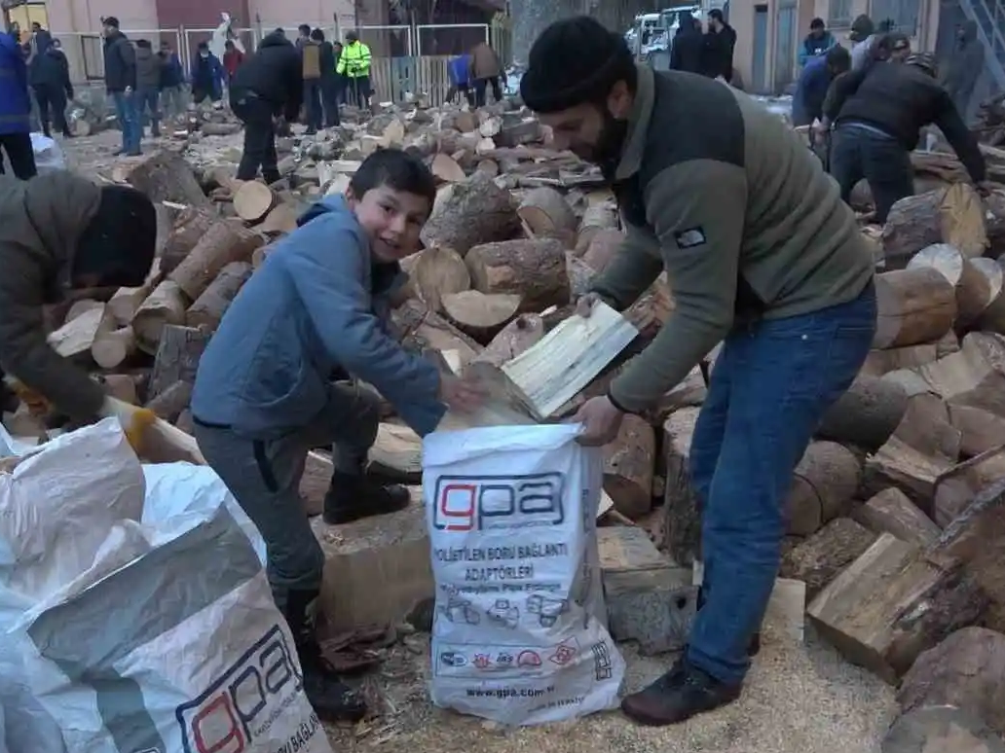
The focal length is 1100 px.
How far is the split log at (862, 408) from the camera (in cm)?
415.2
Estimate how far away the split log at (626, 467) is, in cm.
403.1
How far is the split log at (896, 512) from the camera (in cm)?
373.2
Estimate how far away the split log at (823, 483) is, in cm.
370.9
